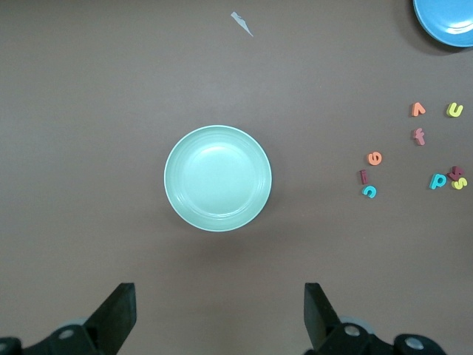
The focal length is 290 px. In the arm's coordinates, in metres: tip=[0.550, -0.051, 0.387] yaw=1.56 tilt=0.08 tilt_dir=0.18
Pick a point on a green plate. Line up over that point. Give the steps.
Green plate: at (219, 177)
Spot straight below the gripper: (230, 180)
Gap right in the image ~ -0.021 m
Gap up in the image ~ 0.005 m
Image right, in the arm's axes = (cos(yaw), sin(yaw)) = (cos(1.56), sin(1.56)) = (0.011, 1.000)
Image up, in the arm's axes = (-sin(yaw), cos(yaw)) = (-1.000, 0.011)
Move = gap right * image right + gap up * image up = -0.021 * (0.011, 1.000) + 0.005 * (-1.000, 0.011) = (-0.005, -0.021) m
New position = tip + move = (0.550, -0.051) + (-0.005, -0.021) = (0.545, -0.072) m
Length of the move = sqrt((-0.005)**2 + (-0.021)**2) = 0.022 m
Already lined up (within 0.02 m)? 0.022 >= 0.02, so no
